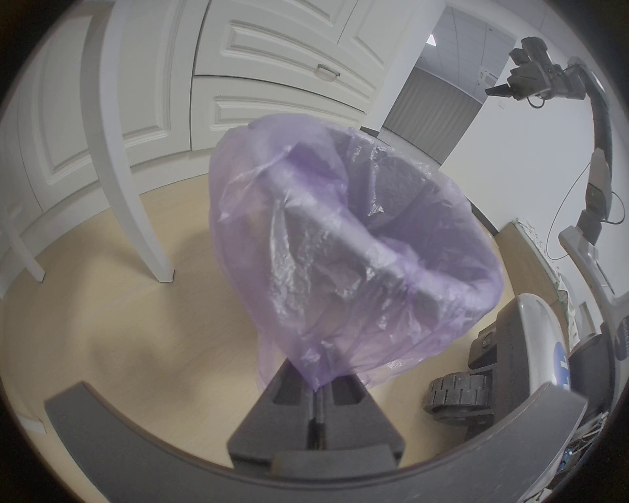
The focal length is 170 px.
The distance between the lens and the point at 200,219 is 319 millimeters.
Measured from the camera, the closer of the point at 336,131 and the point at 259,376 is the point at 336,131.
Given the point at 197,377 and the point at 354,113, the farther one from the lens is the point at 354,113.
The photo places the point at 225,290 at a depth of 251 millimeters.
